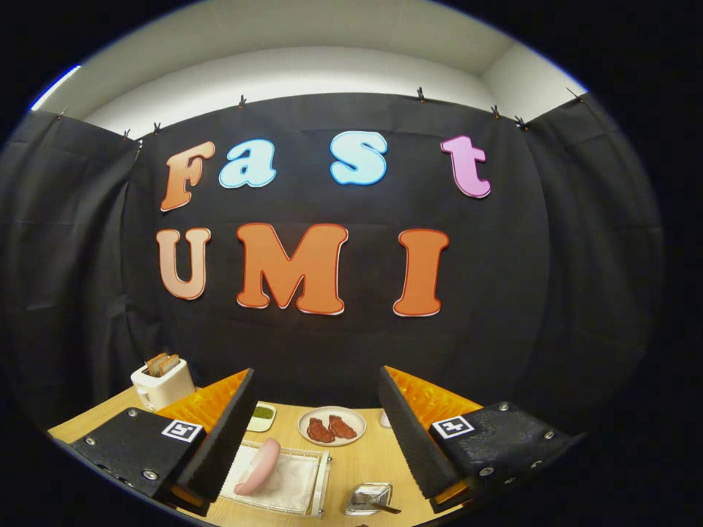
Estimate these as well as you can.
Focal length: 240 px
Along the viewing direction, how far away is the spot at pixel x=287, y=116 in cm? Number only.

71.3

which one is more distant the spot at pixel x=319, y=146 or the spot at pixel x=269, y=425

spot at pixel x=319, y=146

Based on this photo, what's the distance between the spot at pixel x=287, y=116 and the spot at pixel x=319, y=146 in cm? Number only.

22.5

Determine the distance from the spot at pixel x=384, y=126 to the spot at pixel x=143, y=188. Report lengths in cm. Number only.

105.3

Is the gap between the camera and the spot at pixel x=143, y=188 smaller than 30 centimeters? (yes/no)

no

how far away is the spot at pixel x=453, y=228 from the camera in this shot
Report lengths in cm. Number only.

68.9

